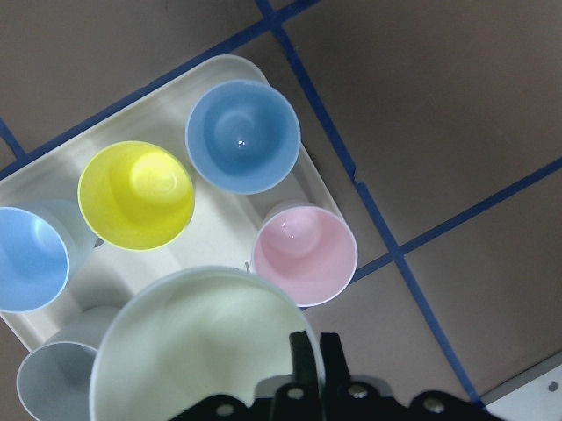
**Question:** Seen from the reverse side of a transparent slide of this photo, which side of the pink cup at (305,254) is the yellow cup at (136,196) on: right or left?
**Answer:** Right.

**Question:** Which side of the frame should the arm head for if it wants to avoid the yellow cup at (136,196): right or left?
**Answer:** Right.

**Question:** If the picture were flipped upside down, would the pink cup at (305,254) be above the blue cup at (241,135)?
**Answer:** Yes.

